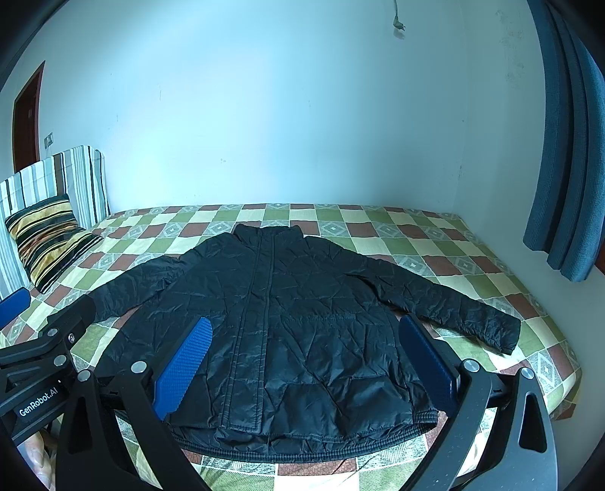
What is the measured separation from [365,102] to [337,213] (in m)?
0.374

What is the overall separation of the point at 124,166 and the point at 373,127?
905 mm

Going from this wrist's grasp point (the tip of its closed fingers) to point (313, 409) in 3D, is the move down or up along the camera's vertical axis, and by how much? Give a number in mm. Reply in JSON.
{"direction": "down", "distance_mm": 119}

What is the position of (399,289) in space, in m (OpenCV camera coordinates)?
(0.163, 0.062, 0.384)

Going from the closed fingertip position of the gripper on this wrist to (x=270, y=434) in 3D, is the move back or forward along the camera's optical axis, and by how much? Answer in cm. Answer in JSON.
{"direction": "forward", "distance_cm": 3.8}

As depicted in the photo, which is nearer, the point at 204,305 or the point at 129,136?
the point at 204,305

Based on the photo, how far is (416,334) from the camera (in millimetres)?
90

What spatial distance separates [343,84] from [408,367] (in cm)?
73.0

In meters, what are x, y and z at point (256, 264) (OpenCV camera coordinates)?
(-0.095, 0.020, 0.441)

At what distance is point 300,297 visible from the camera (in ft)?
1.202

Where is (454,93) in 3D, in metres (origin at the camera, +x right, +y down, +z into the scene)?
(0.523, -0.569, 0.547)

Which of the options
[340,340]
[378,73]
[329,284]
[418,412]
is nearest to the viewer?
[418,412]

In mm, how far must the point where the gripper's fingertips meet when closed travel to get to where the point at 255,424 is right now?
141

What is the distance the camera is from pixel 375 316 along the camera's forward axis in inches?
12.92

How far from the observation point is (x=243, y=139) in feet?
2.123

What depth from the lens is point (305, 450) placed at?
160 millimetres

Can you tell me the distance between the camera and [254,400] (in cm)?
19.5

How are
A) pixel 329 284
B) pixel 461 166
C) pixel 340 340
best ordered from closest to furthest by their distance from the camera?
pixel 340 340 < pixel 329 284 < pixel 461 166

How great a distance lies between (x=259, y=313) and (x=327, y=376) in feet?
0.441

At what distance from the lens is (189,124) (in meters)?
0.600

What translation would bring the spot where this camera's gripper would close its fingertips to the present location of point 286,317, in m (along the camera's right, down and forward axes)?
(-0.029, 0.052, 0.185)

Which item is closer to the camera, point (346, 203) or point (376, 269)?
point (376, 269)

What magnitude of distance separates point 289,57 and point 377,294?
27.12 inches

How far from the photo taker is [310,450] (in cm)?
16.1

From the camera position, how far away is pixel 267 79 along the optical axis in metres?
0.546

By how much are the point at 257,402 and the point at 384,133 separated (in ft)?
2.524

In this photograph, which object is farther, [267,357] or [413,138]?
[413,138]
